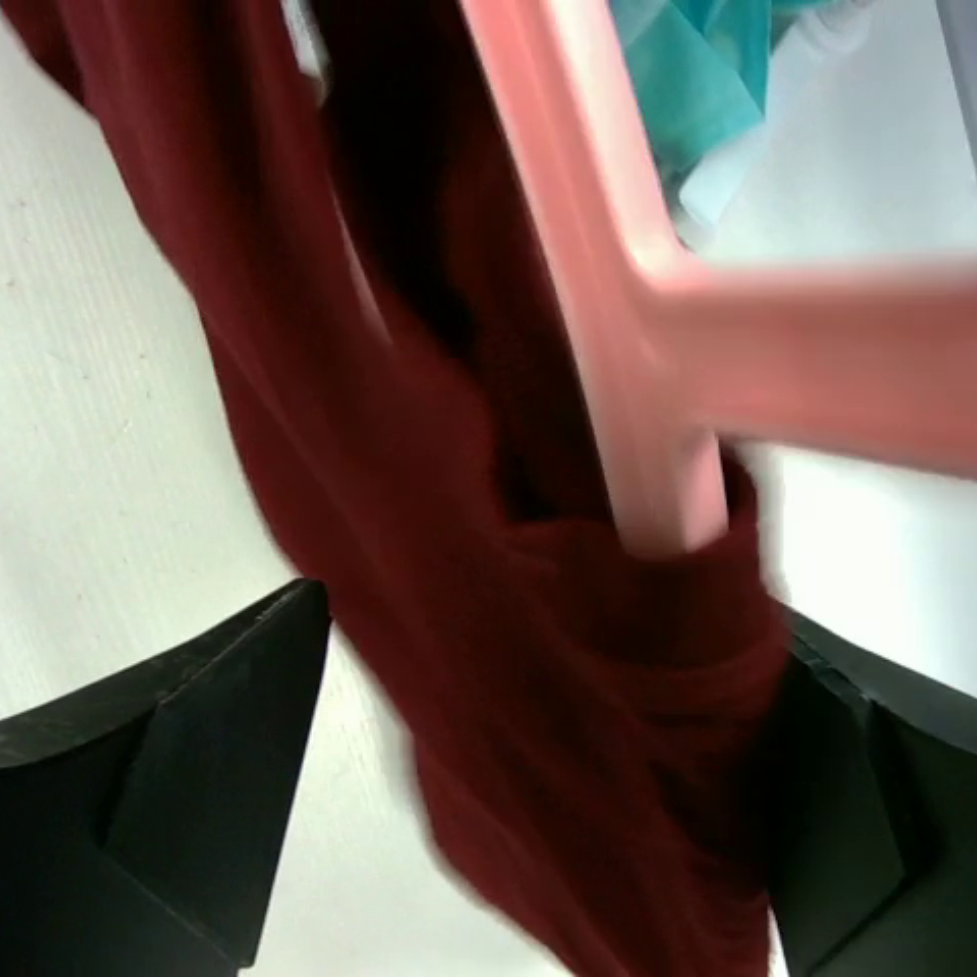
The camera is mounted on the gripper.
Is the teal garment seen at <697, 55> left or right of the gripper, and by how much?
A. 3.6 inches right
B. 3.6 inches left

A

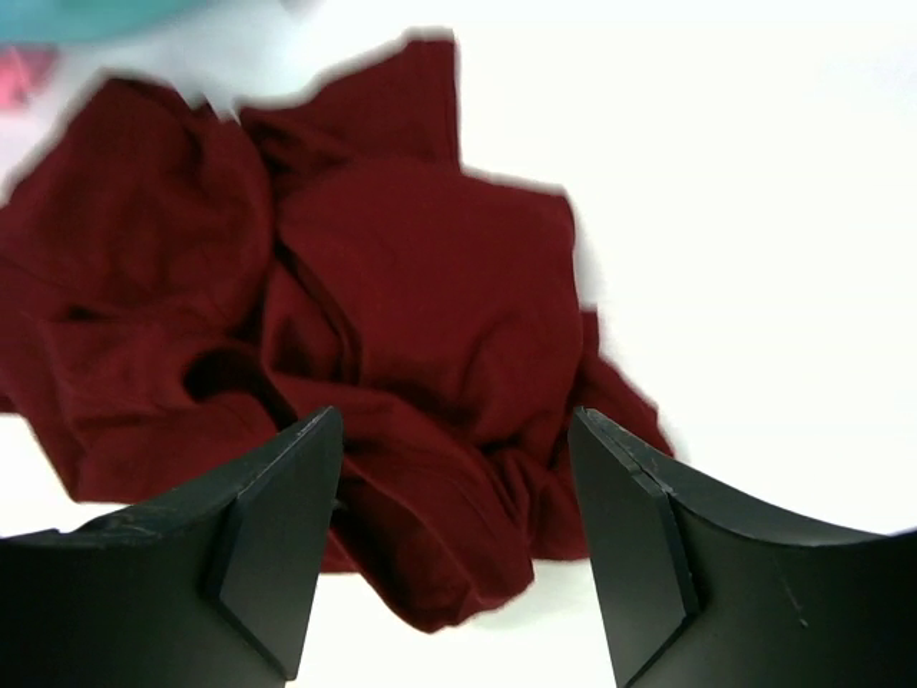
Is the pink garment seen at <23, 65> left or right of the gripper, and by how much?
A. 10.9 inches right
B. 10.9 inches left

B

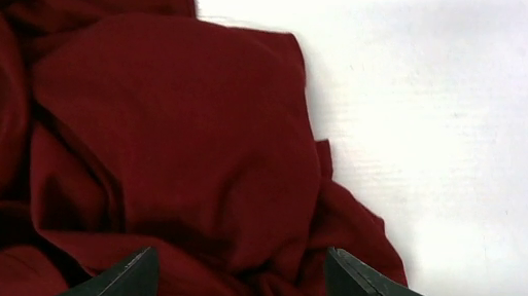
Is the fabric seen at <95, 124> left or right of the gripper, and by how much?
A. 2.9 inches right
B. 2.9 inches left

B

